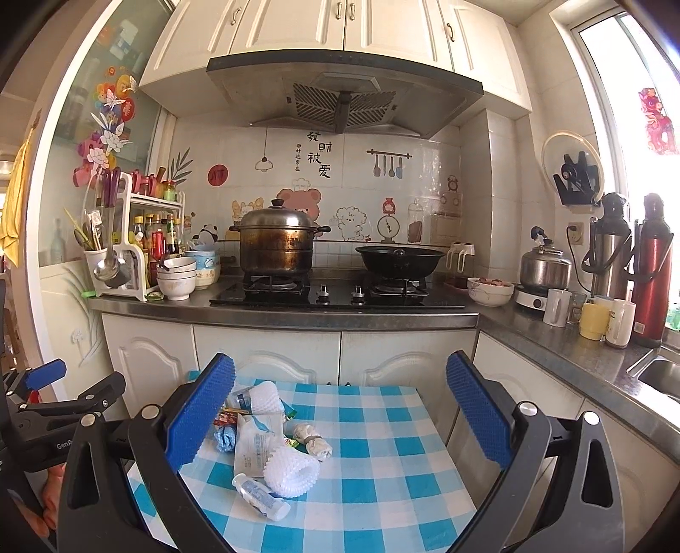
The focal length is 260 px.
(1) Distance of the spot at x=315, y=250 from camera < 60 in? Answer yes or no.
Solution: Yes.
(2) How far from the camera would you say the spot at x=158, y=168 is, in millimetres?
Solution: That's 951 mm.
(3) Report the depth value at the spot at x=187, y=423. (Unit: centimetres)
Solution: Around 6.8 cm.
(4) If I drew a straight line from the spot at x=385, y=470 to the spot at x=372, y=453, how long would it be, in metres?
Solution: About 0.053 m, straight-line.
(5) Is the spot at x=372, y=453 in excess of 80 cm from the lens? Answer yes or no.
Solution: No.
